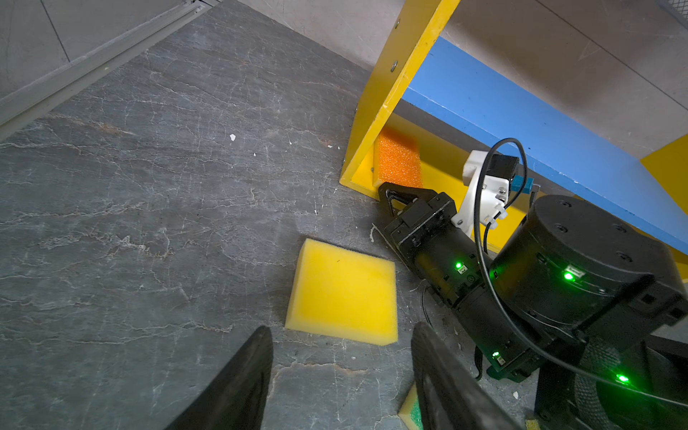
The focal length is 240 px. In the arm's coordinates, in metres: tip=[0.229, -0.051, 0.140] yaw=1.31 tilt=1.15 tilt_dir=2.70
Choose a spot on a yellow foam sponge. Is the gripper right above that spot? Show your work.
Yellow foam sponge: pixel (342, 302)
Where the gripper would land: (280, 372)
Offset right in the picture: about 0.042 m
Offset up in the picture: about 0.048 m
Picture right, in the arm's axes = (cos(yaw), sin(yaw)) = (cos(1.31), sin(1.31)) = (0.258, 0.966)
Picture up, in the arm's axes = (-sin(yaw), cos(yaw)) = (-0.966, 0.258)
Move = offset right * picture right + offset up * picture up = 0.042 * (0.258, 0.966) + 0.048 * (-0.966, 0.258) = (-0.036, 0.053) m
Goal = tip + move = (0.229, -0.051) + (-0.036, 0.053) = (0.193, 0.002) m
Length of the move = sqrt((-0.036)^2 + 0.053^2) = 0.064 m
Lined up (within 0.02 m)? 0.064 >= 0.02, so no
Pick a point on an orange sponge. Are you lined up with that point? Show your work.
Orange sponge: pixel (395, 149)
Where the gripper would land: (280, 372)
Offset right in the picture: about 0.123 m
Offset up in the picture: about 0.258 m
Picture right, in the arm's axes = (cos(yaw), sin(yaw)) = (cos(1.31), sin(1.31)) = (0.258, 0.966)
Picture up, in the arm's axes = (-sin(yaw), cos(yaw)) = (-0.966, 0.258)
Move = offset right * picture right + offset up * picture up = 0.123 * (0.258, 0.966) + 0.258 * (-0.966, 0.258) = (-0.217, 0.185) m
Goal = tip + move = (0.229, -0.051) + (-0.217, 0.185) = (0.012, 0.134) m
Length of the move = sqrt((-0.217)^2 + 0.185^2) = 0.285 m
Lined up (within 0.02 m)? 0.285 >= 0.02, so no
